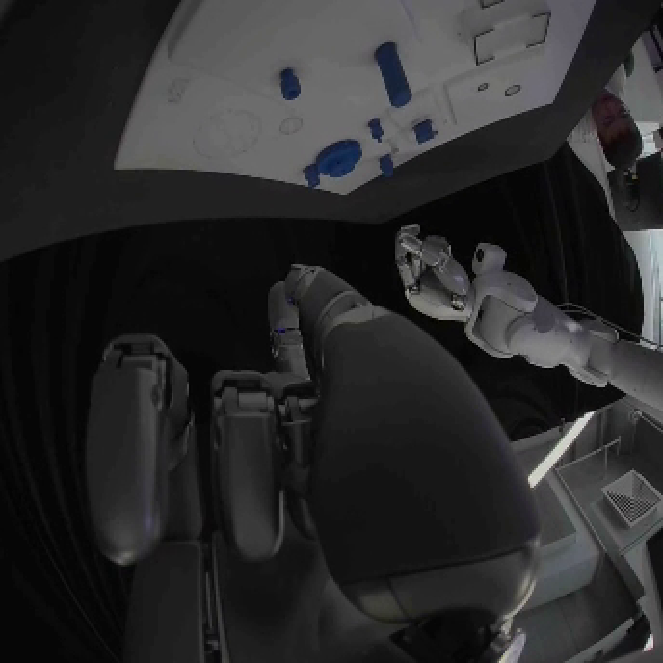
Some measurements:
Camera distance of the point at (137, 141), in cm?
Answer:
It's 15.0 cm away.
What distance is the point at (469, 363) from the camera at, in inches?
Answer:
42.8 in, roughly.
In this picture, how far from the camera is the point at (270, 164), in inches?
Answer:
11.2 in, roughly.
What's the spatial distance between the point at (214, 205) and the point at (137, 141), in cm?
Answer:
Approximately 17.4 cm.
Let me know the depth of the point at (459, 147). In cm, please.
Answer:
Somewhere near 39.3 cm.
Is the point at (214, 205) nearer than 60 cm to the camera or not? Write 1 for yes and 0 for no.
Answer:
1
